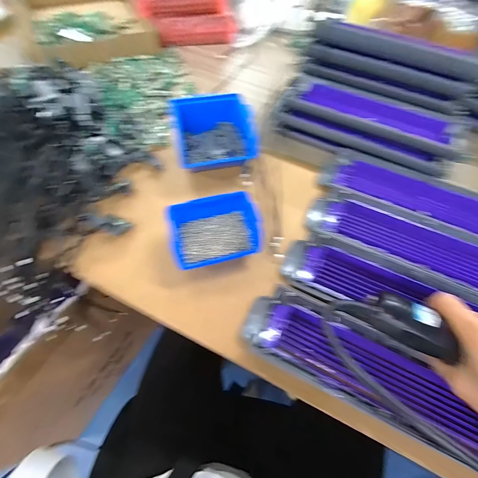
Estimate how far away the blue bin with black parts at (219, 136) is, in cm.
40.2
